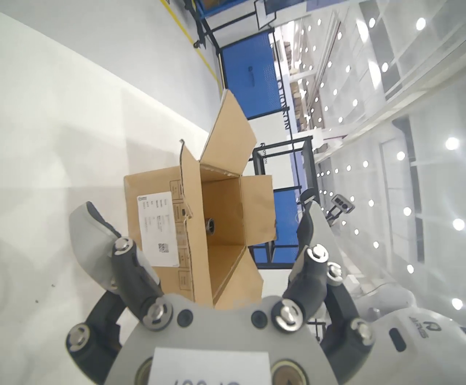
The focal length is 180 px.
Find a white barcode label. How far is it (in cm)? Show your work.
Position in the image: (154, 207)
Edge pixels: (153, 194), (162, 266)
Apparent size = √((162 − 153)² + (266 − 194)²) = 73 px
Actual size ≈ 12.8 cm
Distance = focal length × actual size / apparent size = 180 × 12.8 / 73 = 31.6 cm
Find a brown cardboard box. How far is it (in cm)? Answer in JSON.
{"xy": [216, 272], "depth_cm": 37.8}
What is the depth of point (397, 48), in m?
3.022
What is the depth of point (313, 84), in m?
5.042
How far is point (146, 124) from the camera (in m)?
0.406
